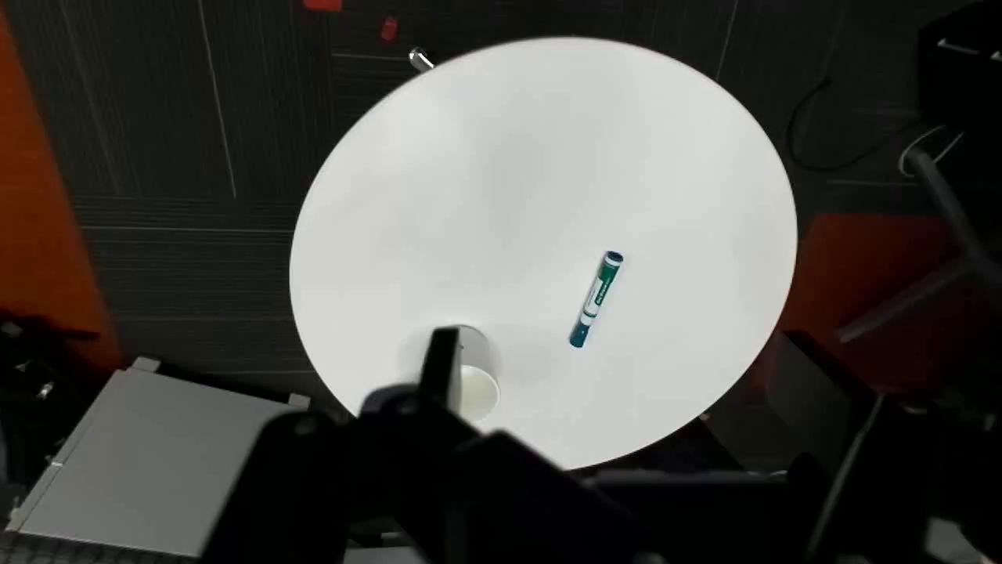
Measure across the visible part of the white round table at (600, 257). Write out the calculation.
Real size ≈ 57.6 cm
Opposite edges: (312, 183), (783, 304)
Apparent size = sqrt((783 - 312)^2 + (304 - 183)^2) = 486 px
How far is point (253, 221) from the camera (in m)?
1.379
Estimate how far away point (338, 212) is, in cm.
59.9
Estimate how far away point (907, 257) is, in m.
1.783
